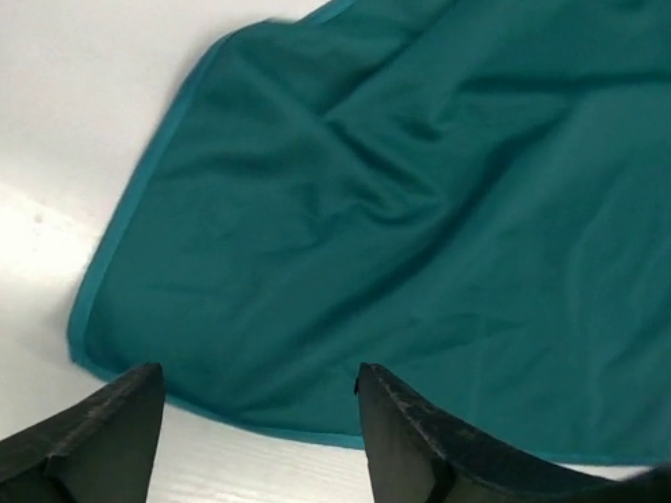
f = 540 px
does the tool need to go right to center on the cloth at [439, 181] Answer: yes
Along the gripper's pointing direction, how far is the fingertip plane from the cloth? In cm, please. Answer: 19
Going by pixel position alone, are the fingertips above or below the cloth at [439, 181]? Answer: below
